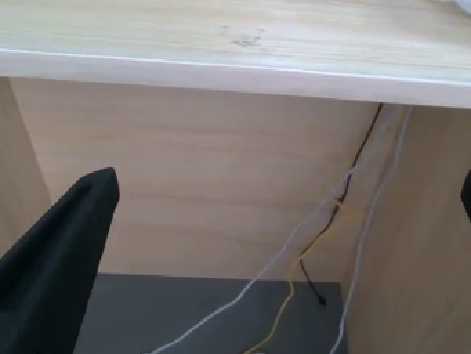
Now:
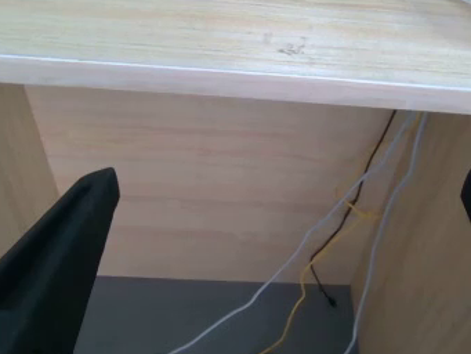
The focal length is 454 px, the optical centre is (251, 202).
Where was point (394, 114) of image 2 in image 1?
[379, 110]
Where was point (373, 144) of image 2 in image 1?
[359, 141]
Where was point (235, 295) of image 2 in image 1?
[224, 292]
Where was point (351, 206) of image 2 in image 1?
[338, 203]
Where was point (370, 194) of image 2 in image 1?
[357, 191]
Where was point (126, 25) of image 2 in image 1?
[86, 18]
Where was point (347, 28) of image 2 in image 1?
[307, 21]
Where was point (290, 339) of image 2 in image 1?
[279, 336]
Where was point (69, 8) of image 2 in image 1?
[31, 1]
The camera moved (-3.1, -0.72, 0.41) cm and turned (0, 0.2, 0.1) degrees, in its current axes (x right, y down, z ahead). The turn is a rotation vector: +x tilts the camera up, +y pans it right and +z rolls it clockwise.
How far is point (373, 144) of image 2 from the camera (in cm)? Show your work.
Same point in image 1: (359, 141)
Lens distortion: small
Corrected for the turn = (359, 141) rotated by (0, -0.2, -0.1) degrees = (357, 141)
Shift in x = 357 - 373 = -16 px
Pixels from centre = 357 - 251 = 106 px
Depth = (focal length * move right - pixels from centre * move ahead) / shift = (454 * (-3.1) - 106 * 0.41) / (-16) = (-1407.4 - 43.46) / (-16) = -1450.86 / (-16) = 90.7 cm
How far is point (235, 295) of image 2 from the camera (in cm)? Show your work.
Same point in image 1: (224, 292)
Lens distortion: small
Corrected for the turn = (224, 292) rotated by (0, -0.2, -0.1) degrees = (223, 292)
Shift in x = 223 - 235 = -12 px
Pixels from centre = 223 - 251 = -28 px
Depth = (focal length * move right - pixels from centre * move ahead) / shift = (454 * (-3.1) - (-28) * 0.41) / (-12) = (-1407.4 - (-11.48)) / (-12) = -1395.92 / (-12) = 116.3 cm
